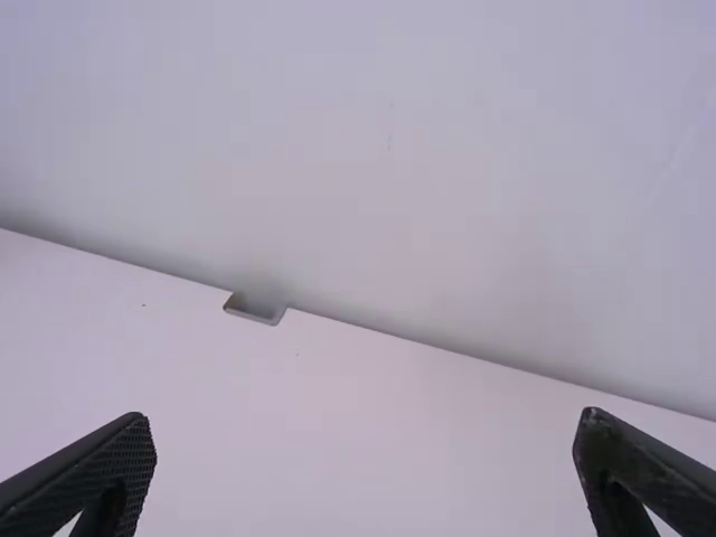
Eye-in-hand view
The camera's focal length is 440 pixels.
the depth at pixel (429, 218)? A rough figure will do. Tell me briefly.
Roughly 40 cm.
the depth at pixel (640, 314)? A rough figure will do. Tell me briefly.
Roughly 40 cm.
the depth at pixel (688, 120)? A rough figure will do. Tell me briefly.
Roughly 30 cm.
the depth at pixel (487, 25)? A rough figure will do. Tell me briefly.
Roughly 30 cm.
the depth at pixel (547, 404)? A rough figure will do. Tell me briefly.
Roughly 42 cm.
the depth at pixel (115, 361)? A rough figure will do. Tell me briefly.
Roughly 41 cm.
